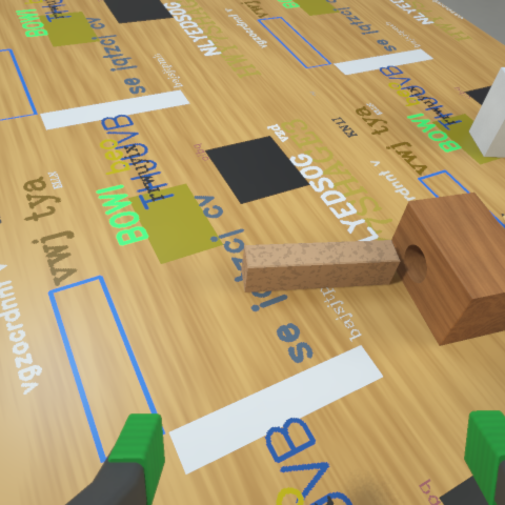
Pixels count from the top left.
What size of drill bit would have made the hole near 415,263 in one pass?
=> 25 mm
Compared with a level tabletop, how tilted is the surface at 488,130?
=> 90 degrees
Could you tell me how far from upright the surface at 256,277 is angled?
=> 0 degrees
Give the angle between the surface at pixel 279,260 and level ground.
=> 2 degrees
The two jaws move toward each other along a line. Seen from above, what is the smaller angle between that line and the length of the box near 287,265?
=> 9 degrees
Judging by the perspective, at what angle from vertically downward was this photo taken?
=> 41 degrees
